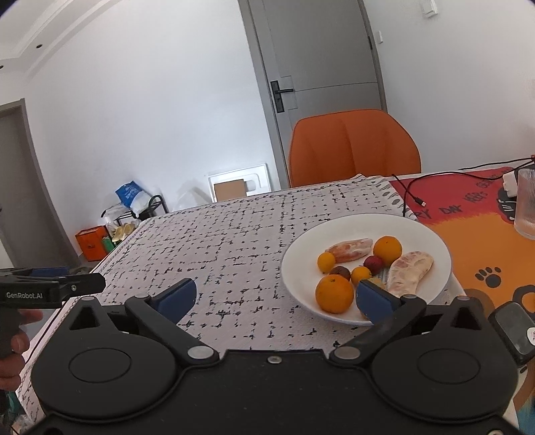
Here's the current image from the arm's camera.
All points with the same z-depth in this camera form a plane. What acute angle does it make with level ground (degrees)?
65
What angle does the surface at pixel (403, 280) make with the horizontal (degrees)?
8
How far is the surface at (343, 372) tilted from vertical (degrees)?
67
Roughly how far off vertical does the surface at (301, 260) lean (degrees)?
50
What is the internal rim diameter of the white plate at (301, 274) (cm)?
19.0
